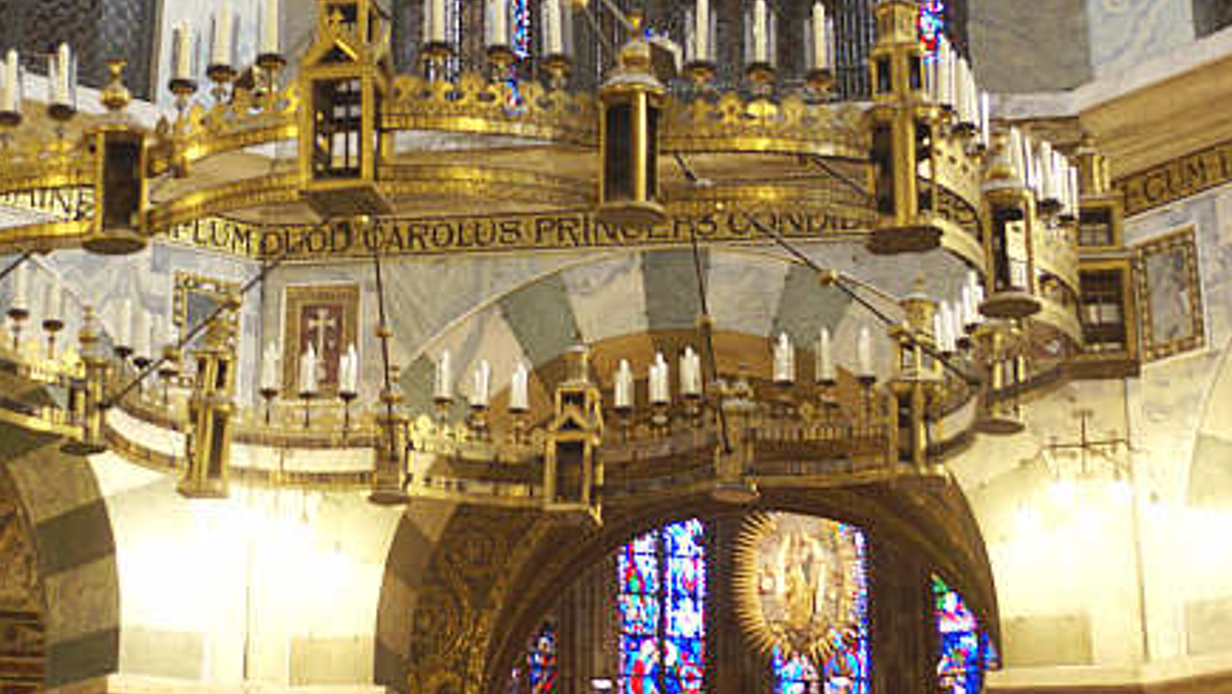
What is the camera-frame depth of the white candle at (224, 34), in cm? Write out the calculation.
Edge pixels: (224, 3), (222, 64)
Actual size across the view: about 15.1 cm
Size in pixels = sqrt((224 - 222)^2 + (64 - 3)^2) = 61 px
Focal length: about 2380 px
Distance from the camera = focal length * actual size / size in pixels = 2380 * 15.1 / 61 = 589.1 cm
